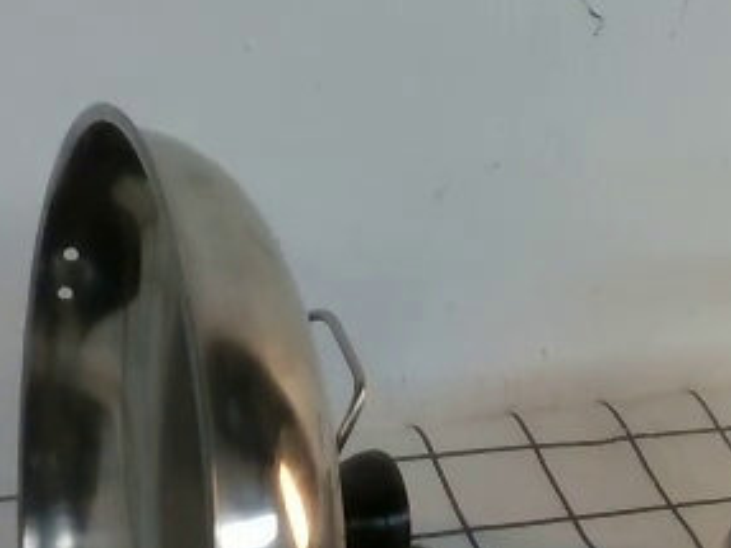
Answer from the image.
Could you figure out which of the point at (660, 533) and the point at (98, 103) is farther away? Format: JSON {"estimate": "point at (660, 533)"}
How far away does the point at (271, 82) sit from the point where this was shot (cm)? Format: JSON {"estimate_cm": 52.8}
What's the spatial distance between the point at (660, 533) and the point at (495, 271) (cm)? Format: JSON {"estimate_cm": 12.7}
